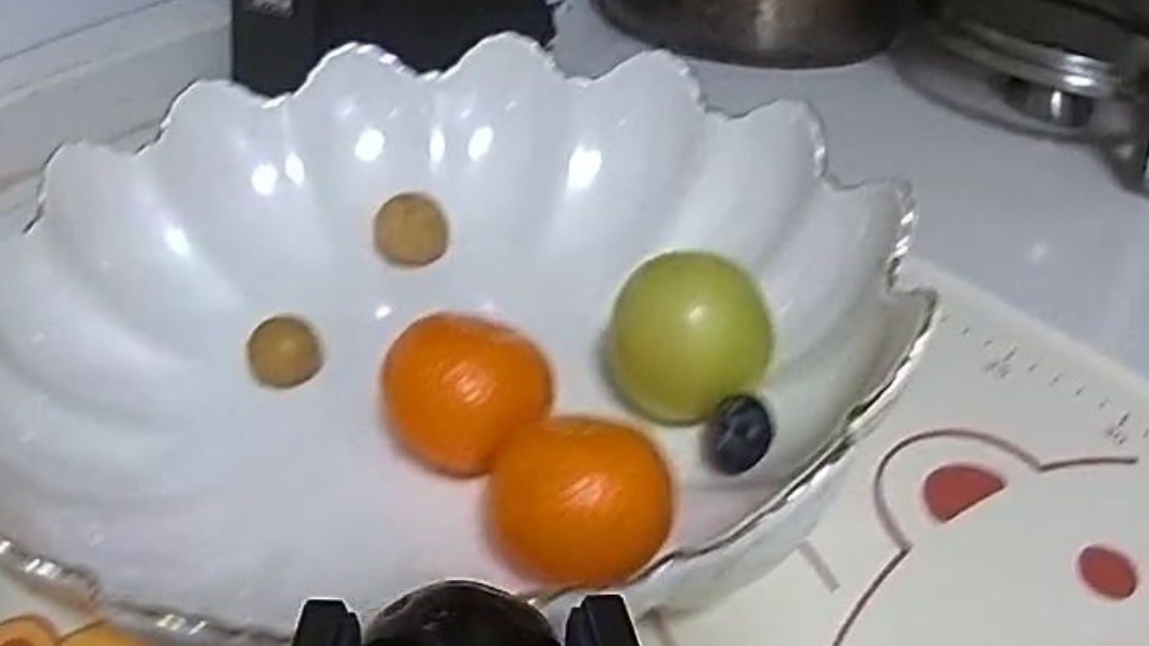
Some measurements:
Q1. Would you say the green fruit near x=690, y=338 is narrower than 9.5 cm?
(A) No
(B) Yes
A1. B

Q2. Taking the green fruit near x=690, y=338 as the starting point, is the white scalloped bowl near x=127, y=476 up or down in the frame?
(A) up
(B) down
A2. B

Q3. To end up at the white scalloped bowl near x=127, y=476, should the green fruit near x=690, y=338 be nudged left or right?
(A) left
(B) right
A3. A

